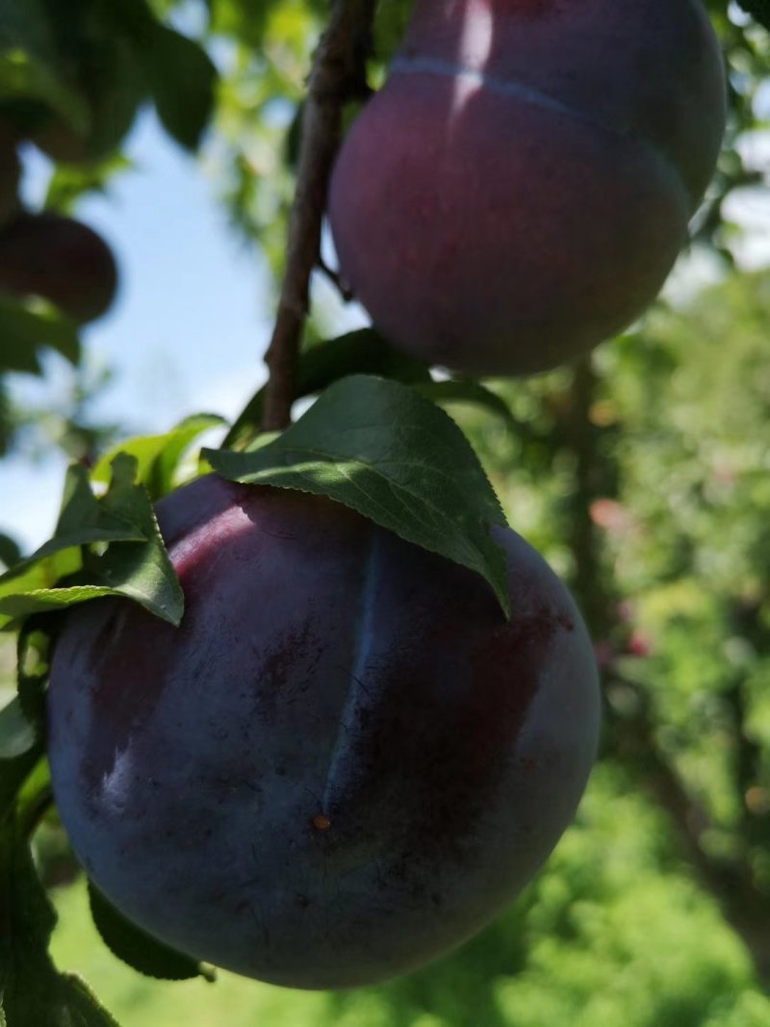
Compute the norm of the vector from the ripe purple plum at (320, 738) to the green leaf at (387, 470). A rough figure will do.
Answer:
approximately 3 centimetres
I'm trying to figure out if point (530, 330) or point (516, 752) is closer to the camera. Which?
Answer:
point (516, 752)
The ripe purple plum at (320, 738) and point (663, 177): which of them is farther from the lens?
Answer:
point (663, 177)
Camera distance of the green leaf at (387, 470)? A rough figure will do.
Answer:
approximately 17 centimetres
depth from camera for point (334, 455)
A rough figure will do.
Answer:
approximately 17 centimetres
